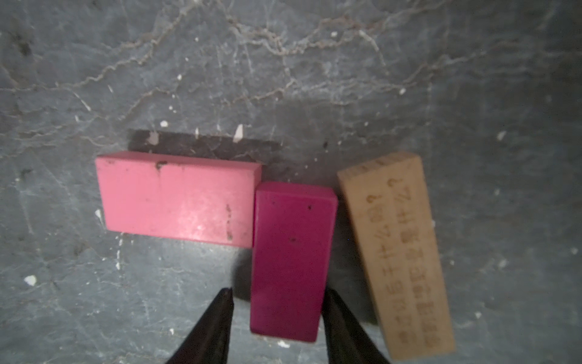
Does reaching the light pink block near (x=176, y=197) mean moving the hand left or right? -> Left
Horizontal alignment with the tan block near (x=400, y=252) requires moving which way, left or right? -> Right
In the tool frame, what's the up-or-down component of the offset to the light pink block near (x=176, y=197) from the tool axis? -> Up: 0.049 m
